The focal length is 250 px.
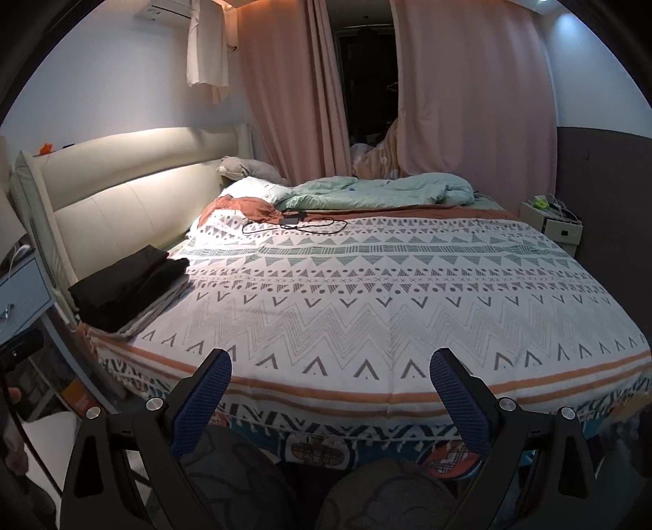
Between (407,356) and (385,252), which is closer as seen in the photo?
(407,356)

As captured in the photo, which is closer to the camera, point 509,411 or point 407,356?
point 509,411

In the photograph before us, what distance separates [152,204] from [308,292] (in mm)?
955

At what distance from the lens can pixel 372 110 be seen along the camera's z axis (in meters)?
1.67

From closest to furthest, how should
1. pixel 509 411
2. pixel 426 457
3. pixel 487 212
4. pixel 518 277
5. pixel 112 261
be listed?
pixel 509 411
pixel 426 457
pixel 518 277
pixel 112 261
pixel 487 212

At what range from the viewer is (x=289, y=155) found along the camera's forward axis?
1725mm

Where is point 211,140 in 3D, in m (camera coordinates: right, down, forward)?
(-0.781, -0.955, 1.374)

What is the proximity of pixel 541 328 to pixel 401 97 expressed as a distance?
5.224 feet

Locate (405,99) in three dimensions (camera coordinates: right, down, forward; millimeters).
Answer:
(509, -1208, 1290)

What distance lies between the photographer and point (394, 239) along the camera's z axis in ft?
2.94

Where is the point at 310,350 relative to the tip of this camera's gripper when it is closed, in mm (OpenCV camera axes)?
(-33, 89, 328)

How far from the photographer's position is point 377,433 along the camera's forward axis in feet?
1.31

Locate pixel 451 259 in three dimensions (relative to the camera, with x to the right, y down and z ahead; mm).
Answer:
(384, -73, 720)

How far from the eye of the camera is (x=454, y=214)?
109.1 cm

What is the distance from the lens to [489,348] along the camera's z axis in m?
0.40

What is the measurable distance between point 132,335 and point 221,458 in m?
0.45

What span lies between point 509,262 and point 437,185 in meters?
0.73

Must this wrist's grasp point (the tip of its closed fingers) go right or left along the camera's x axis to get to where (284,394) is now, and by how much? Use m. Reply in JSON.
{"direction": "left", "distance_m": 0.074}

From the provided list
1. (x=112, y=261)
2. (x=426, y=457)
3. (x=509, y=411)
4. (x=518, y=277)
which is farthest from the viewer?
(x=112, y=261)

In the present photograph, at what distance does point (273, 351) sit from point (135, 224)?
950 mm

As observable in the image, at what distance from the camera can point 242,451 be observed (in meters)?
0.27

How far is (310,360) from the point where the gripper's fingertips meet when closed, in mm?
326

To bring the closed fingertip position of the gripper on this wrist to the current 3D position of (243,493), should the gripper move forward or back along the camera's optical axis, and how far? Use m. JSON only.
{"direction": "forward", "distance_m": 0.081}

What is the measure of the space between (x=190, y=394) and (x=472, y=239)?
38.55 inches

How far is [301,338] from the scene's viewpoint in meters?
0.49

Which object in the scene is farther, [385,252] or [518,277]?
[385,252]

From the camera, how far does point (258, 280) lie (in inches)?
28.11
